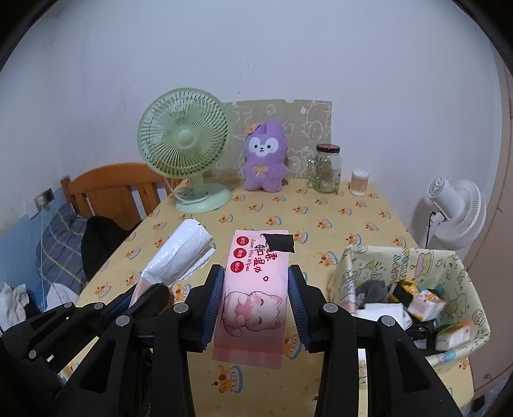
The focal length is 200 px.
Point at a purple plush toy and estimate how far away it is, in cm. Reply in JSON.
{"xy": [265, 157], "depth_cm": 56.4}
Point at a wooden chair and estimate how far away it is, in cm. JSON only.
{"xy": [119, 189], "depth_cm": 78.7}
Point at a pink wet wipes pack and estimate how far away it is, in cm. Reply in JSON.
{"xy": [253, 289], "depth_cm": 11.2}
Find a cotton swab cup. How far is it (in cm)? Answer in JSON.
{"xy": [359, 183], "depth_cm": 53.8}
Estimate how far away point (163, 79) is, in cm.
53.2
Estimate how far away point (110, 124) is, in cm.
63.4
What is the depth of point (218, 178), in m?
0.72
